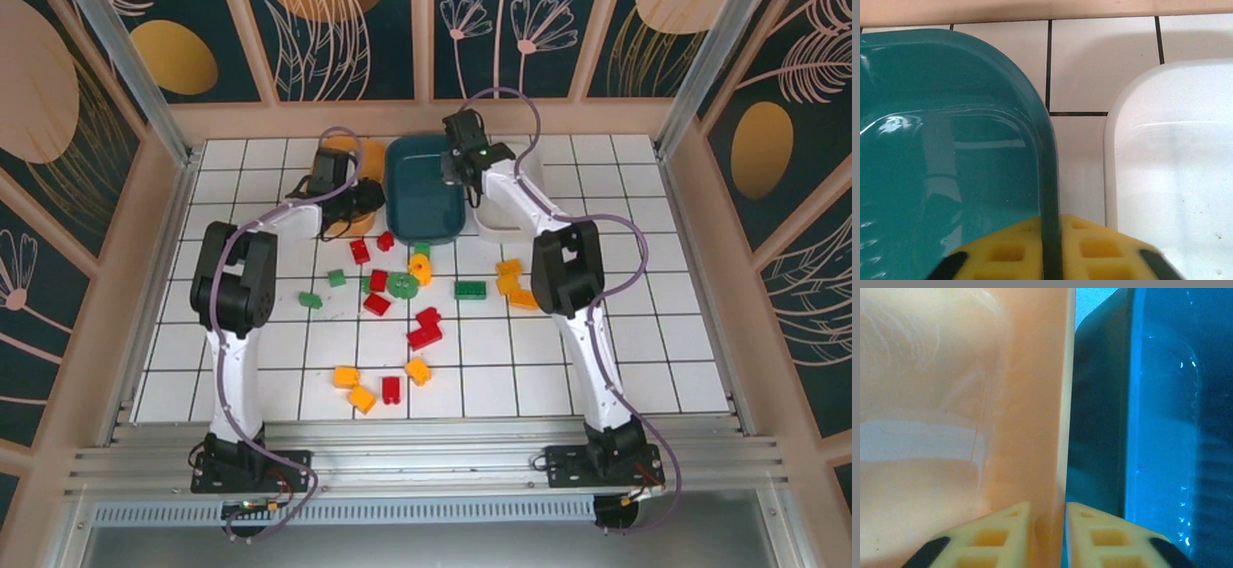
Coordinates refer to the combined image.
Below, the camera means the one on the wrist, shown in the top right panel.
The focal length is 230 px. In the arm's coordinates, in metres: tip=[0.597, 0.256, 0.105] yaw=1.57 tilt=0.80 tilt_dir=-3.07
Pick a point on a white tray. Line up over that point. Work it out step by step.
White tray: pixel (1174, 175)
Where the gripper would land: (1060, 224)
Error right in the image ≈ 0.087 m
Error up in the image ≈ 0.033 m
Image right, in the arm's axes = (cos(yaw), sin(yaw)) = (cos(1.57), sin(1.57)) = (0.001, 1.000)
Image up, in the arm's axes = (-sin(yaw), cos(yaw)) = (-1.000, 0.001)
Move = error right * image right + error up * image up = 0.087 * (0.001, 1.000) + 0.033 * (-1.000, 0.001) = (-0.033, 0.087) m
Target = tip + move = (0.597, 0.256) + (-0.033, 0.087) = (0.564, 0.343) m
Distance to move = sqrt((-0.033)^2 + 0.087^2) = 0.093 m
Already lined up (within 0.02 m)? 0.093 >= 0.02, so no
